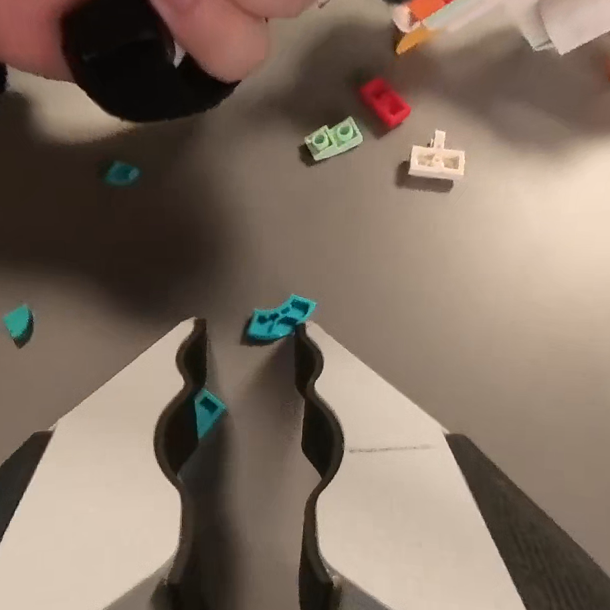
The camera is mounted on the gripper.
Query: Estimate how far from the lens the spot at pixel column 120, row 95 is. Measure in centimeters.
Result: about 13.0 cm
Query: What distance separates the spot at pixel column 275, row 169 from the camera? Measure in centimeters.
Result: about 17.7 cm
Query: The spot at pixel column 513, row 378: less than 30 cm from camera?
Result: yes
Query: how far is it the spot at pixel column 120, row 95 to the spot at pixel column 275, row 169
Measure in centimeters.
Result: about 5.8 cm
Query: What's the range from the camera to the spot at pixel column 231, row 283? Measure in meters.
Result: about 0.162 m
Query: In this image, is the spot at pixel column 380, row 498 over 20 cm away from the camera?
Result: no
